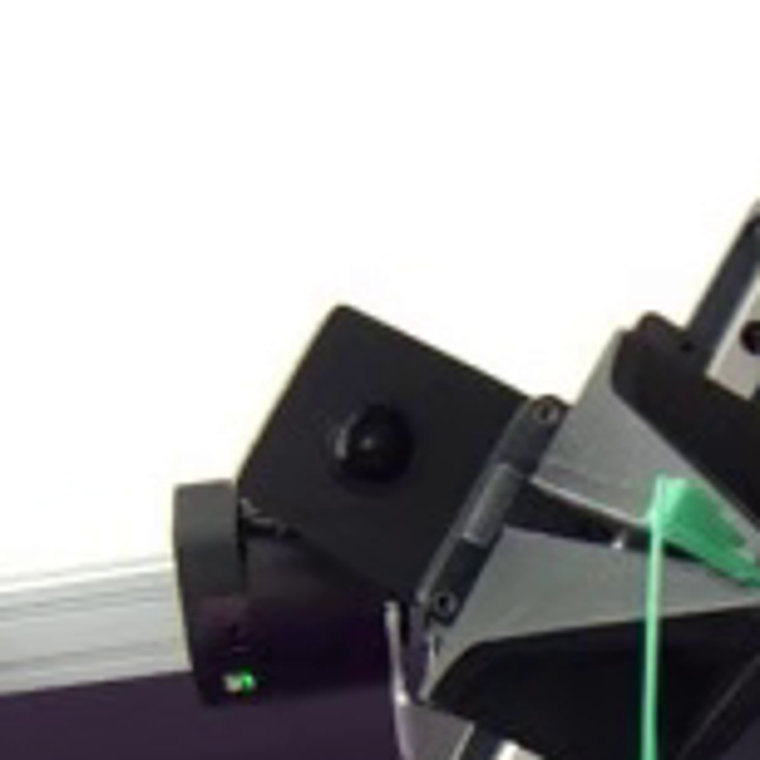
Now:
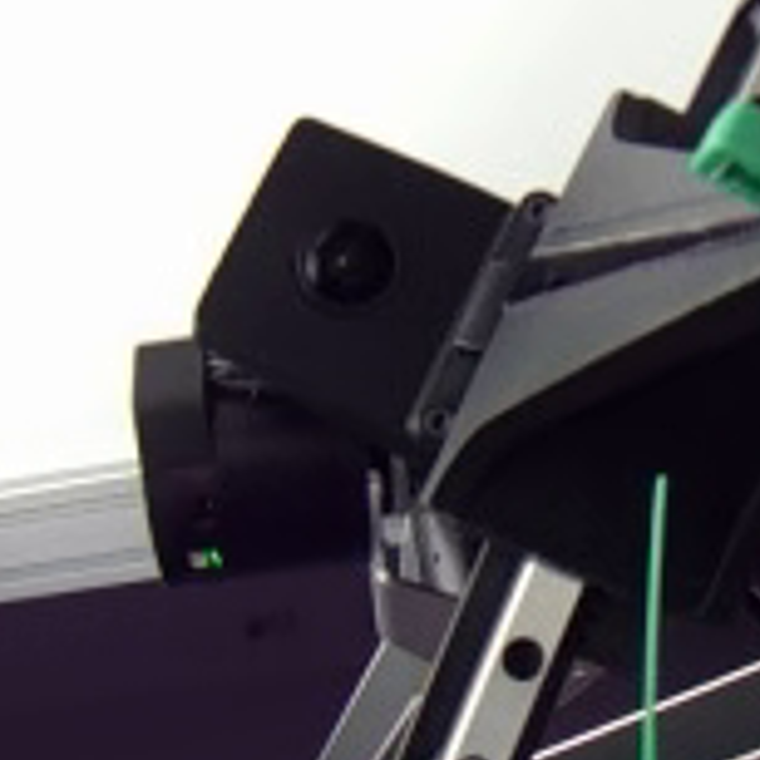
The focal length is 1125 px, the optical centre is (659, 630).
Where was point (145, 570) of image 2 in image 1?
[181, 664]
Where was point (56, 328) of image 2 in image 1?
[98, 437]
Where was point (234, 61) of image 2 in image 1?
[261, 161]
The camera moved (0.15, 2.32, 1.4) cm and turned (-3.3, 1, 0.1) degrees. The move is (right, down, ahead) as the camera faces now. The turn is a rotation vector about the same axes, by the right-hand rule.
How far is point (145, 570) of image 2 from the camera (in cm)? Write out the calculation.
In image 1: (181, 664)
Lens distortion: too large to triangulate
Depth: about 71.8 cm
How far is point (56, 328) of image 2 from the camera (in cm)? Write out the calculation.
In image 1: (98, 437)
Lens distortion: too large to triangulate
Depth: about 67.4 cm
